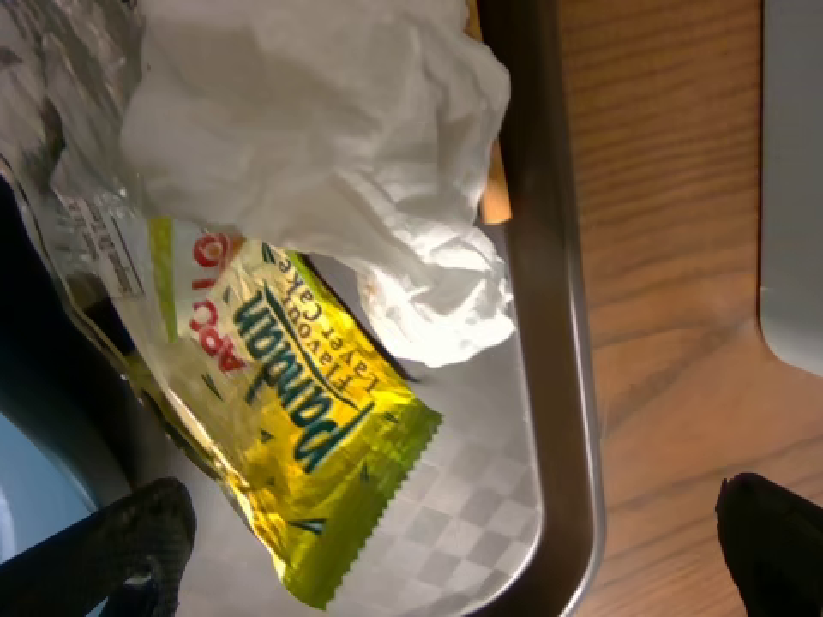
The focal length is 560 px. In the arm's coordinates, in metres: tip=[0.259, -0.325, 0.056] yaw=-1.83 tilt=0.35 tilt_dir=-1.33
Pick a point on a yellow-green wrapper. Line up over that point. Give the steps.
Yellow-green wrapper: at (307, 403)
Going straight down, the gripper lands at: (393, 391)
Offset right in the image ~ -0.022 m
Offset up in the image ~ 0.005 m, ignoring height (the point only appears below the landing spot because of the viewpoint)
Image right, in the arm's axes = (cos(yaw), sin(yaw)) = (cos(-1.83), sin(-1.83)) = (-0.256, -0.967)
Image up, in the arm's axes = (-sin(yaw), cos(yaw)) = (0.967, -0.256)
Move = offset right * image right + offset up * image up = -0.022 * (-0.256, -0.967) + 0.005 * (0.967, -0.256) = (0.010, 0.020) m
Target = tip + move = (0.259, -0.325) + (0.010, 0.020) = (0.269, -0.305) m
Distance to move = sqrt(0.010**2 + 0.020**2) = 0.022 m
Lined up to begin with (within 0.02 m)? 0.022 >= 0.02, so no
